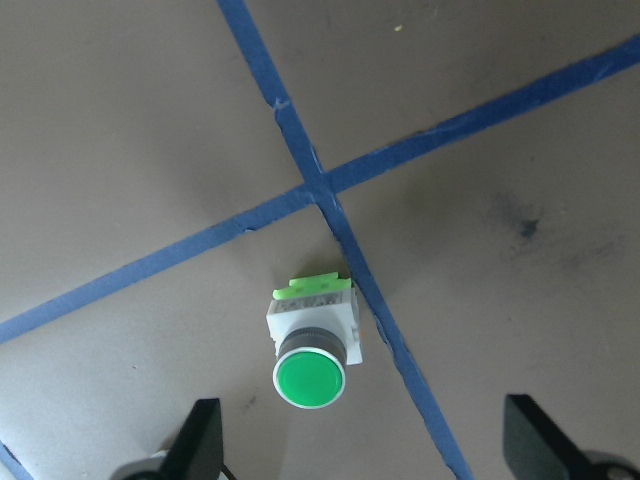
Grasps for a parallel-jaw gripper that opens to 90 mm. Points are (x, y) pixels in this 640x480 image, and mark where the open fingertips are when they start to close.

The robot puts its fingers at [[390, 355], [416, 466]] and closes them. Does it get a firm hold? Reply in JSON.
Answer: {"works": false, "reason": "misses"}

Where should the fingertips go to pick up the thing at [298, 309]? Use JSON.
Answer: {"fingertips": [[254, 342], [383, 317]]}

